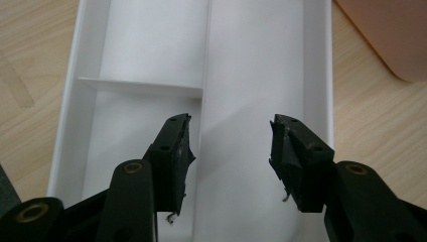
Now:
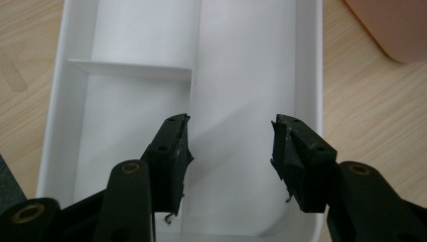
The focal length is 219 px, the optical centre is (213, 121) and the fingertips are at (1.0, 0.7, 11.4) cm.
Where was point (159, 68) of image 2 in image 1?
[169, 86]
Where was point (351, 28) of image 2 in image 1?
[358, 47]
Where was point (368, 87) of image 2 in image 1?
[375, 105]
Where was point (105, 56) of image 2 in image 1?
[113, 75]
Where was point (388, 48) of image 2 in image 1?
[393, 67]
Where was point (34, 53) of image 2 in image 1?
[42, 69]
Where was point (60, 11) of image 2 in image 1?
[71, 28]
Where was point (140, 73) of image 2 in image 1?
[147, 90]
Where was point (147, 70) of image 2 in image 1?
[156, 88]
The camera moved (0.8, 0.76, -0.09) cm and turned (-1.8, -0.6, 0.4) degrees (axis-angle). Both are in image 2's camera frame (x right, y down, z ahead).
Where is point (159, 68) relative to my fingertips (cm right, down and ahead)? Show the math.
Same point in image 1: (169, 86)
Lens distortion: small
Without the rotation = (169, 86) rotated by (1.8, 0.6, -0.4) degrees = (171, 79)
Shift in x = 171 - 159 = 12 px
Pixels from centre = 171 - 213 = -42 px
Depth = (focal length × move right - pixels from centre × move ahead) / shift = (219 × 0.8 - (-42) × (-0.09)) / 12 = (175.2 - 3.78) / 12 = 171.42 / 12 = 14.3 cm
Right of the camera = (x - centre x) × depth / focal length = (159 - 213) × 14.3 / 219 = -3.5 cm
Down from the camera = (y - centre y) × depth / focal length = (68 - 121) × 14.3 / 219 = -3.5 cm
From the fingertips = (right, down, depth) - fingertips = (-3.5, -3.5, 14.3) - (1.0, 0.7, 11.4) = (-4.5, -4.2, 2.9) cm
Between the fingers? no
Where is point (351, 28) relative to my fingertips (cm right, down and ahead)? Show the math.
Same point in image 1: (358, 47)
Lens distortion: small
Without the rotation = (358, 47) rotated by (1.8, 0.6, -0.4) degrees = (362, 38)
Shift in x = 362 - 351 = 11 px
Pixels from centre = 362 - 213 = 149 px
Depth = (focal length × move right - pixels from centre × move ahead) / shift = (219 × 0.8 - 149 × (-0.09)) / 11 = (175.2 - (-13.41)) / 11 = 188.61 / 11 = 17.1 cm
Right of the camera = (x - centre x) × depth / focal length = (351 - 213) × 17.1 / 219 = 10.8 cm
Down from the camera = (y - centre y) × depth / focal length = (28 - 121) × 17.1 / 219 = -7.3 cm
From the fingertips = (right, down, depth) - fingertips = (10.8, -7.3, 17.1) - (1.0, 0.7, 11.4) = (9.8, -8.0, 5.7) cm
Between the fingers? no
